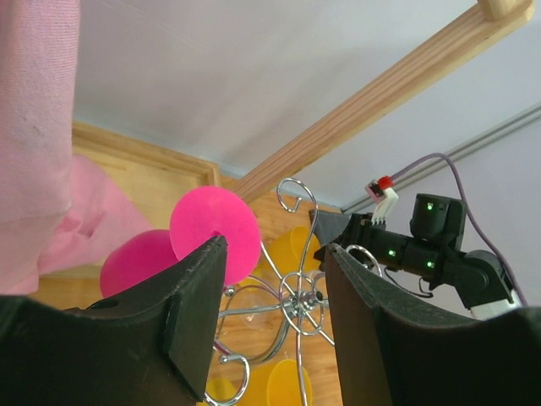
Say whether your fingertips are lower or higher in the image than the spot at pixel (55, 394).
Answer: higher
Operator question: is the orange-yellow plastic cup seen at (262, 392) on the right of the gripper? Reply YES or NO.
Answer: NO
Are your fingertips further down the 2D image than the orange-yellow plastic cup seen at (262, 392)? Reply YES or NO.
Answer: NO
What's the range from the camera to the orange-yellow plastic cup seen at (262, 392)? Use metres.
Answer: 0.409
